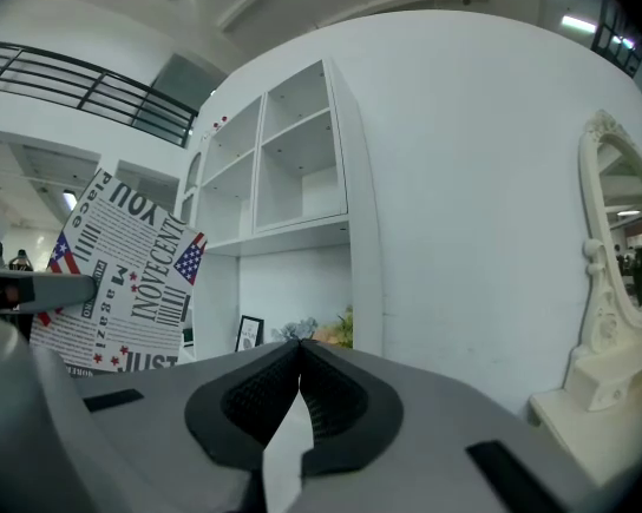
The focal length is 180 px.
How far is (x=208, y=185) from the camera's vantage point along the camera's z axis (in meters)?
0.703

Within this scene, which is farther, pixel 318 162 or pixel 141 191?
pixel 141 191

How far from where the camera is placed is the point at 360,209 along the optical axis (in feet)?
1.281

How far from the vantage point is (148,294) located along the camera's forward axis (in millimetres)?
164

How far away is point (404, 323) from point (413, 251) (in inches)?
8.45

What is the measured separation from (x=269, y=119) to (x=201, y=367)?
0.756 m

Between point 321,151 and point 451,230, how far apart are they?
480 millimetres

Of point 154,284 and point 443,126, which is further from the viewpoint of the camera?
point 443,126

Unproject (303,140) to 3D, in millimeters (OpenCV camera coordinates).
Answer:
(-49, -368, 500)

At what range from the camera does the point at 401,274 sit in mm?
517

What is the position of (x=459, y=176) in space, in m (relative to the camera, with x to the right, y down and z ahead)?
(0.426, -0.236, 0.445)

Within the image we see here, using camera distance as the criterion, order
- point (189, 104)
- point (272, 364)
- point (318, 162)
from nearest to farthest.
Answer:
point (272, 364)
point (318, 162)
point (189, 104)

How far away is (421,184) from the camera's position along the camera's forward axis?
501mm

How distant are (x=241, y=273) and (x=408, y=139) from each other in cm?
94.0

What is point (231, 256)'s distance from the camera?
2.763ft

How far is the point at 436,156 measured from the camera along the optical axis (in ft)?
1.572

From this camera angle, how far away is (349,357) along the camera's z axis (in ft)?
0.297
